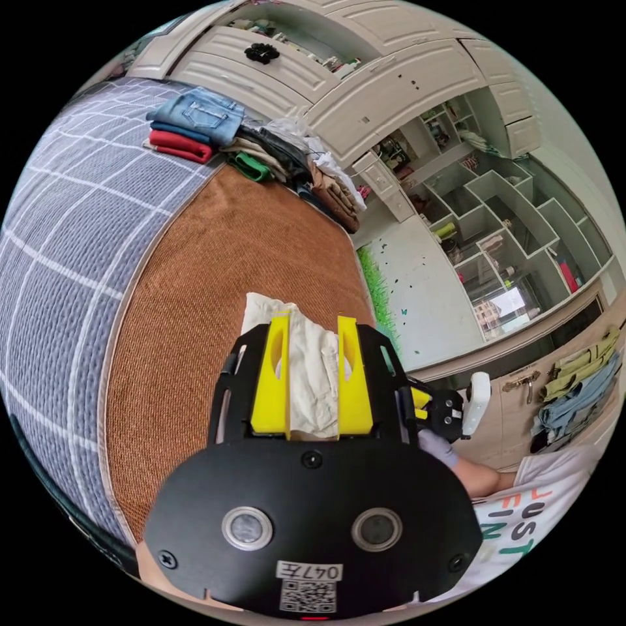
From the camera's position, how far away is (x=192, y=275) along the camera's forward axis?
346 mm

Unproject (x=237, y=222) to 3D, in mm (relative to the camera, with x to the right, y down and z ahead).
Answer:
(-246, -309, 509)

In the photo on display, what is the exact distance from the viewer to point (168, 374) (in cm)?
24.8

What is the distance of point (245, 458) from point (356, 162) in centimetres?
214.7

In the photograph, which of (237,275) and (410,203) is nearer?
(237,275)

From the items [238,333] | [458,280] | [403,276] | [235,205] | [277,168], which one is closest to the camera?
[238,333]

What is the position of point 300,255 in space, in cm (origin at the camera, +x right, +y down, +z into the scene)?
(-5.2, -24.2, 68.1)

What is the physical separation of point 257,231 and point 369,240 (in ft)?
7.510

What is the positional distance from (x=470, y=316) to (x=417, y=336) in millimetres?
593

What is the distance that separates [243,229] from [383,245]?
221.0 cm

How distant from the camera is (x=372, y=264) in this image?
7.759 ft

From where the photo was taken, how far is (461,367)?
1.417 meters

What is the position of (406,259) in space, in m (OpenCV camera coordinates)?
(1.110, -0.712, 1.987)

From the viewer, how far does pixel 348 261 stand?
0.963 meters

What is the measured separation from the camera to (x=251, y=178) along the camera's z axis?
625mm

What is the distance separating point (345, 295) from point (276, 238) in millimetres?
367

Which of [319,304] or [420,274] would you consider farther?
[420,274]

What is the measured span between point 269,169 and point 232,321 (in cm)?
72.1

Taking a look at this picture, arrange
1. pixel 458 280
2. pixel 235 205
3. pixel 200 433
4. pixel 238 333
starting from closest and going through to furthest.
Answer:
pixel 200 433
pixel 238 333
pixel 235 205
pixel 458 280

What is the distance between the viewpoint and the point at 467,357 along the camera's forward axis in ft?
4.539

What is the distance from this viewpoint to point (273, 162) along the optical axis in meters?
0.666

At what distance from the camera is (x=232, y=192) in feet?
1.768

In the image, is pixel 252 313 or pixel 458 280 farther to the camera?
pixel 458 280
